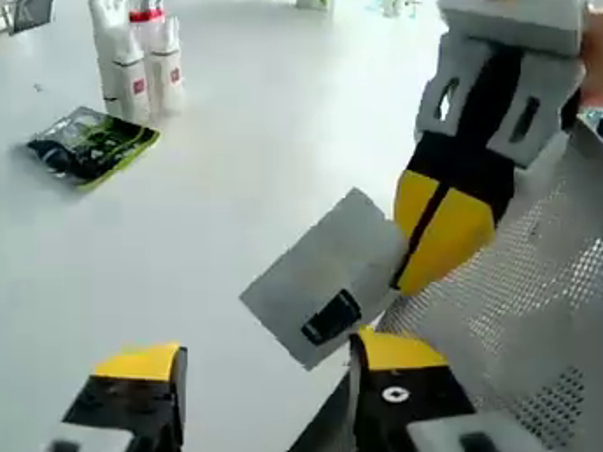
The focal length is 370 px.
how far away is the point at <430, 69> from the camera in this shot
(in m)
About 0.678 m.
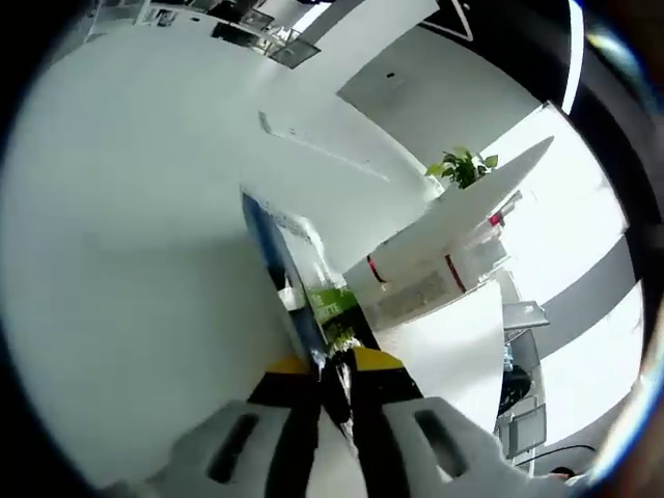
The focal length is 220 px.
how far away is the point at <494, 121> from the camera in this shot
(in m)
About 1.675 m.
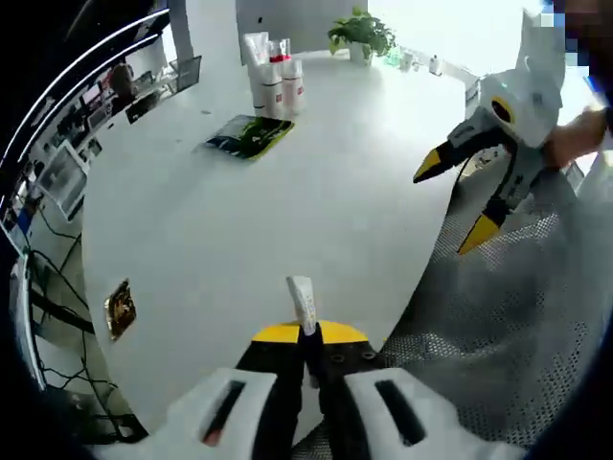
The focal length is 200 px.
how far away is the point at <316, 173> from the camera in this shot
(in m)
About 0.257 m.
